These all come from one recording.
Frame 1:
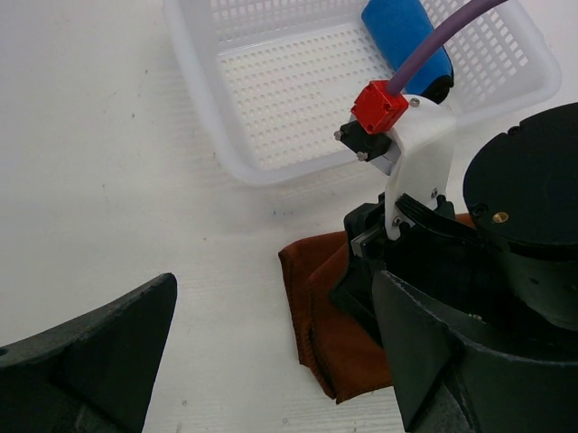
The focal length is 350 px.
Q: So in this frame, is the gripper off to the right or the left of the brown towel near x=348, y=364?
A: Left.
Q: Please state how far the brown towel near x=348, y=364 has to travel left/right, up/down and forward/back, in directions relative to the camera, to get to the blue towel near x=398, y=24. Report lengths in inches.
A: 3.0 inches to the right; 14.6 inches up; 3.6 inches forward.
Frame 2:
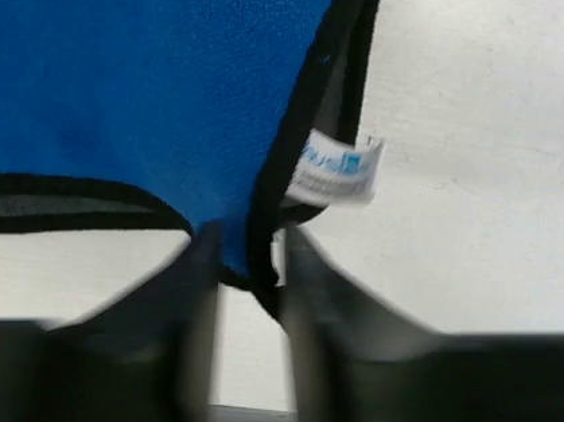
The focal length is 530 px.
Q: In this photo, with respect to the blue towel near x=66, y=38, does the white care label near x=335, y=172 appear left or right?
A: Right.
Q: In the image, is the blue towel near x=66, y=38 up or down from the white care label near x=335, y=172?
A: Up.
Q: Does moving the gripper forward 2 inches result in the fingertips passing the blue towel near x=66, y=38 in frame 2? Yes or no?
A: No.
